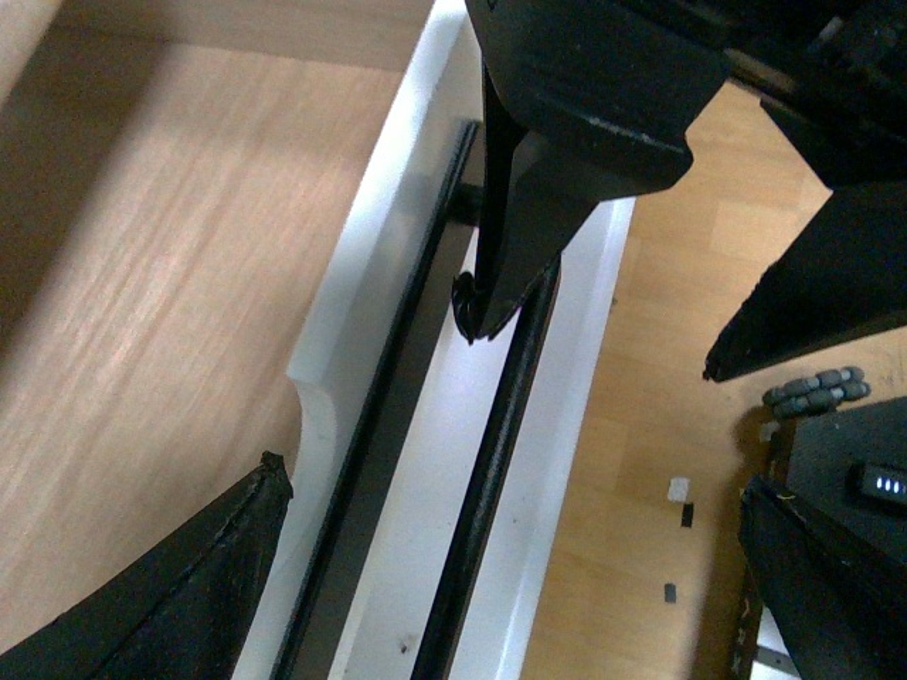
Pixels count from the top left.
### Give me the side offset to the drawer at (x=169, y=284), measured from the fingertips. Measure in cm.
13.6 cm left, more or less.

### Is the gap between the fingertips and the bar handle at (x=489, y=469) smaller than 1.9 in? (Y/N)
Y

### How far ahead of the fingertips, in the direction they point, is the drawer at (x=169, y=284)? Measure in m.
0.156 m.

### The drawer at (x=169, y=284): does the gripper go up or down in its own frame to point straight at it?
Move the gripper down.

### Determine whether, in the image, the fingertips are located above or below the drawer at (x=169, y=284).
In the image, the fingertips are below the drawer at (x=169, y=284).

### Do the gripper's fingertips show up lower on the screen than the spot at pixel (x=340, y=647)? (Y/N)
N.

